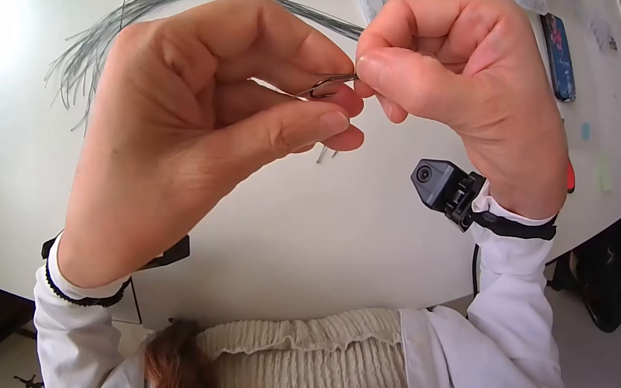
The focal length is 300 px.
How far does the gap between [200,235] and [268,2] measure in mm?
208

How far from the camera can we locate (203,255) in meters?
0.248

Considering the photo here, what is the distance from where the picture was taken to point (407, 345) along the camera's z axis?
200mm

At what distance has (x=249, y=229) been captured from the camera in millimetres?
253

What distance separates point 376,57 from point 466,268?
1.118ft

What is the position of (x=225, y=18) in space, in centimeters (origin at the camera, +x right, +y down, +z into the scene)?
(-2.4, -5.0, 7.3)

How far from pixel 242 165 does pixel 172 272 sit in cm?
20.8

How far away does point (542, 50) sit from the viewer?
0.295m

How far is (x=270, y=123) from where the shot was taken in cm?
9.2

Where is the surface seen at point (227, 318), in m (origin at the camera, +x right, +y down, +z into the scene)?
(-0.078, 0.124, 0.268)

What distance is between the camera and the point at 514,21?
7.3 centimetres

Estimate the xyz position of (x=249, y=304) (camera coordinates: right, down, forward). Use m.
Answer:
(-0.057, 0.109, 0.271)

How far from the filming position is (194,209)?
0.270 ft

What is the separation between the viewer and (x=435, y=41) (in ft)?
0.340

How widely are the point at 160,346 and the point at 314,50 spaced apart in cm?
19.9

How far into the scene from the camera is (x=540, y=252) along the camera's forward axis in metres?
0.197

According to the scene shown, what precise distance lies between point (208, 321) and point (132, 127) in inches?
9.48
